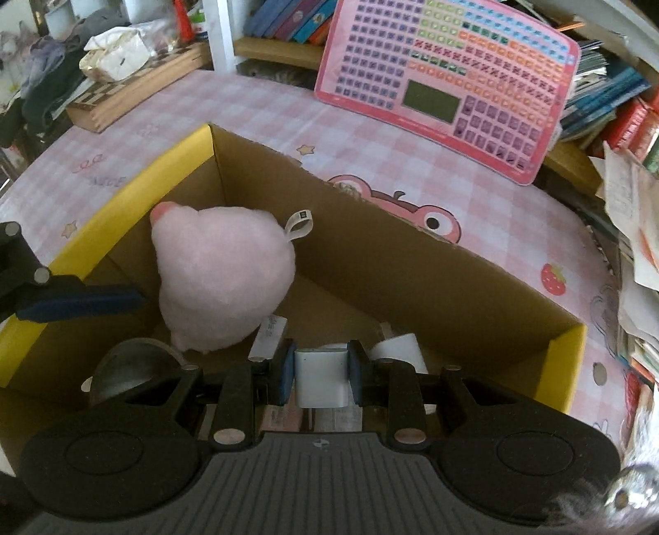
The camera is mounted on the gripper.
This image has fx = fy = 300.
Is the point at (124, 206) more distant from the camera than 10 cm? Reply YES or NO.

YES

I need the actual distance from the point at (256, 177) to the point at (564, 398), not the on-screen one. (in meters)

0.199

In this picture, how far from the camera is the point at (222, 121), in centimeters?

36.8

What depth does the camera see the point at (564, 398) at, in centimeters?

9.0

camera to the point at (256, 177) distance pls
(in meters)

0.178

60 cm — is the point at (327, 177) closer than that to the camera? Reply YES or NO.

YES

